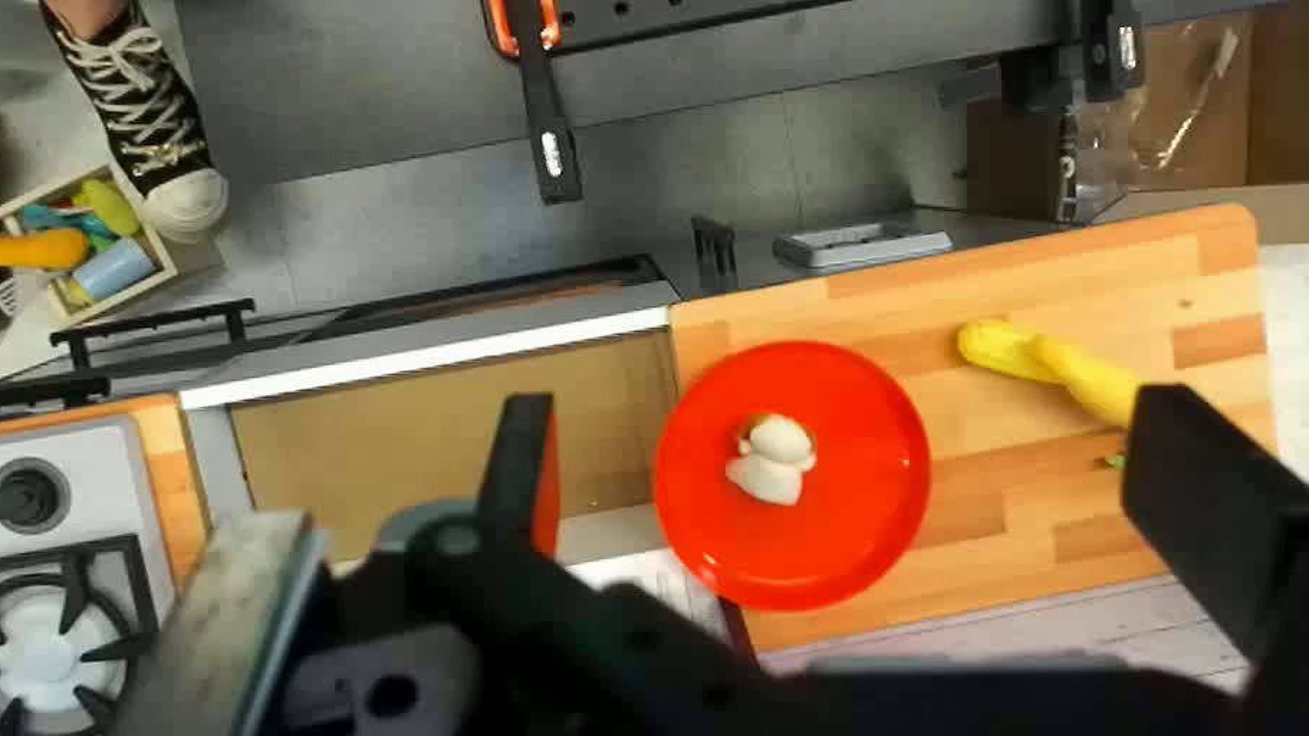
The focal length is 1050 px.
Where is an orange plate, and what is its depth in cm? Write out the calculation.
Pixel: (855, 519)
Edge pixels: (653, 476), (931, 476)
Size in the image = 931 - 653 = 278 px
True size ≈ 18.7 cm
Distance = focal length * true size / size in the image = 1050 * 18.7 / 278 = 70.6 cm
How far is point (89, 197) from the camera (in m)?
1.108
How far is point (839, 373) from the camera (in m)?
0.702
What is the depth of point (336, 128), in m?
0.500
